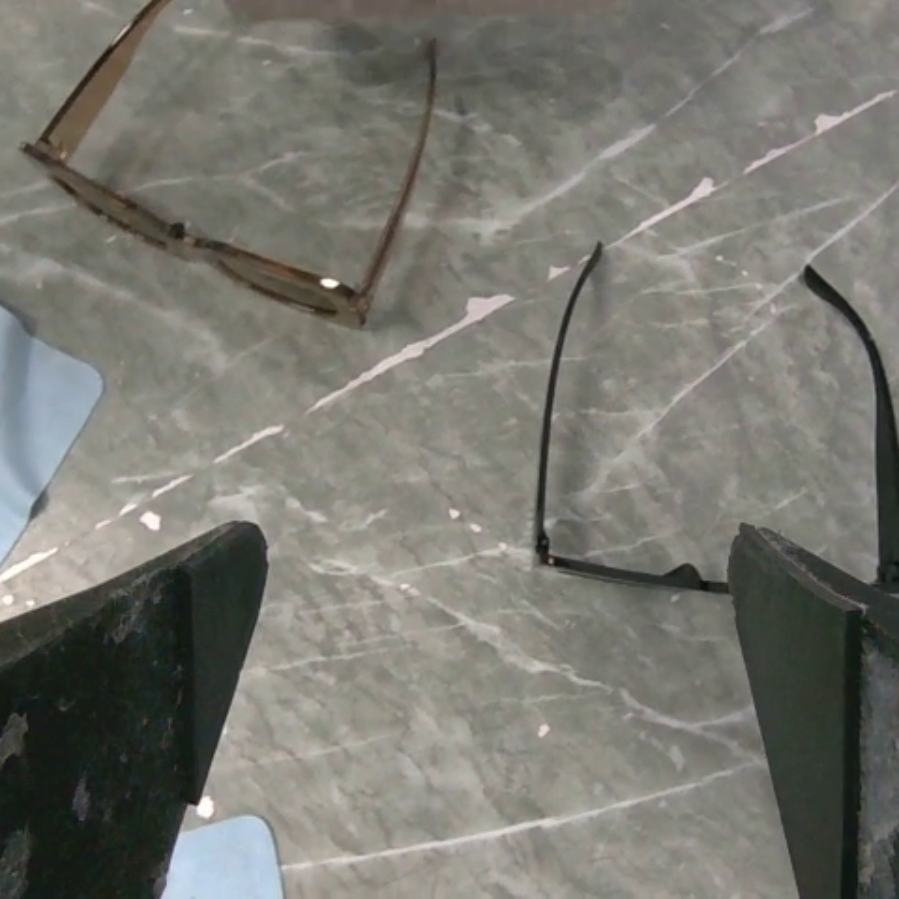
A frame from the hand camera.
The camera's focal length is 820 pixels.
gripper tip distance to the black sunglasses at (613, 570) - 193 millimetres
